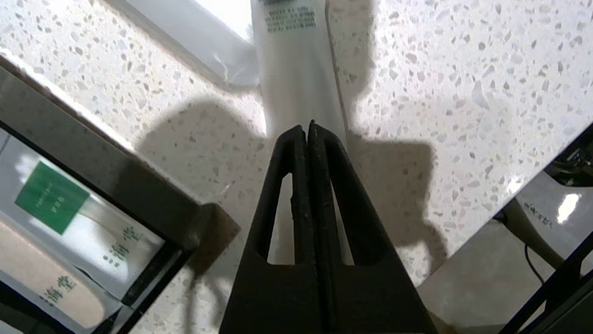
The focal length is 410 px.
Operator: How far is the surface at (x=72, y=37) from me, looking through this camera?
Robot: about 19.3cm
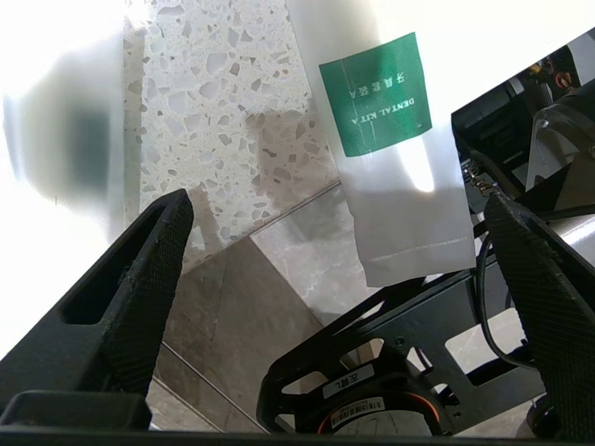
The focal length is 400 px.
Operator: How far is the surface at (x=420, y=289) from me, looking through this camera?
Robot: about 26.3cm
